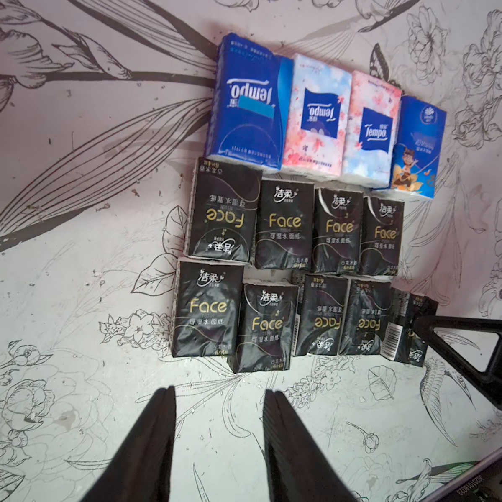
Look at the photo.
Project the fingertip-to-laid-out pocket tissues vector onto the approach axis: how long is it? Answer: ~0.128 metres
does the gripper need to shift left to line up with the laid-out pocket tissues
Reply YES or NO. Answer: NO
